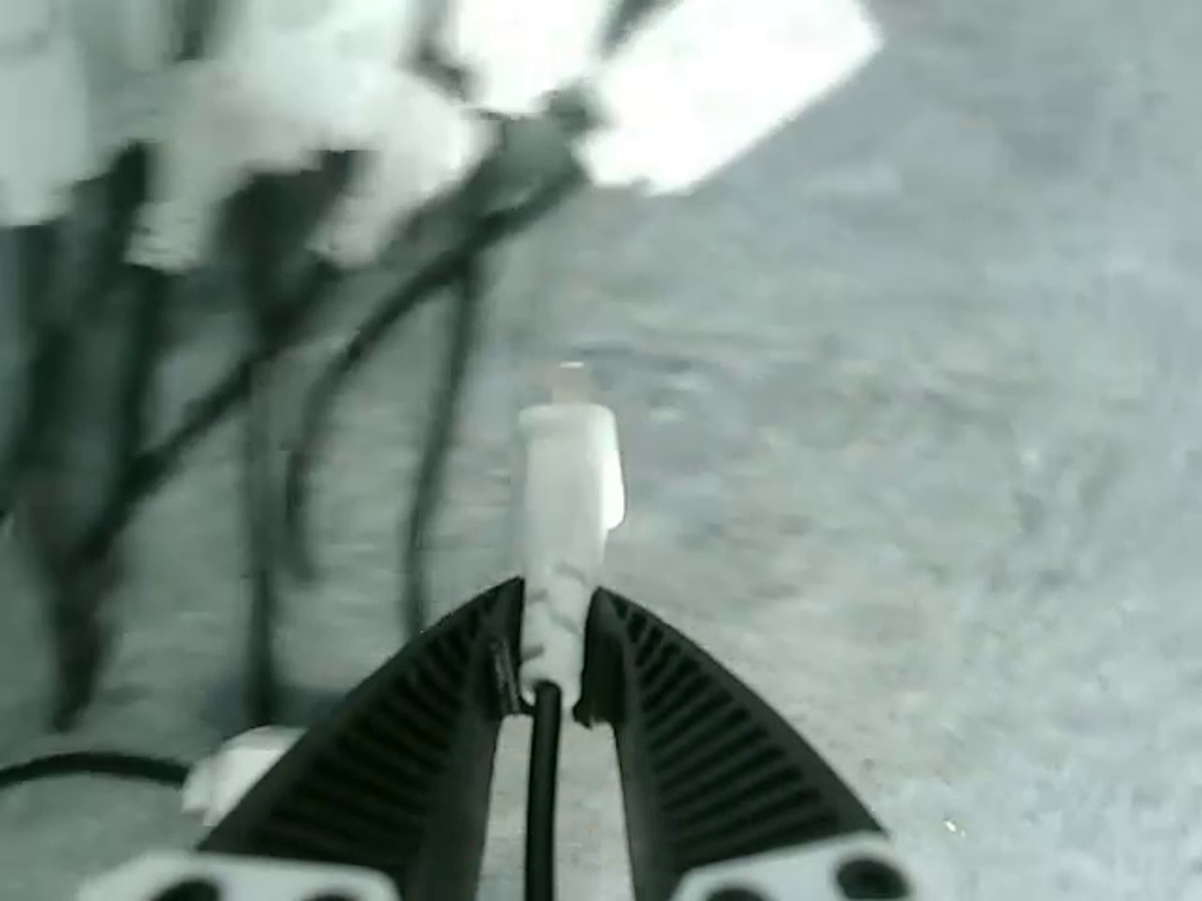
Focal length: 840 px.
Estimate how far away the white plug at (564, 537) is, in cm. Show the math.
Physical span ≈ 1.2 cm
Opposite edges: (523, 537), (605, 537)
Span in pixels = 605 - 523 = 82 px
Distance = focal length × physical span / span in pixels = 840 × 1.2 / 82 = 12.3 cm
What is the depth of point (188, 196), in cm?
17.9
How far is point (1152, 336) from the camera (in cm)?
19.1
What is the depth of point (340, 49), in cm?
17.2
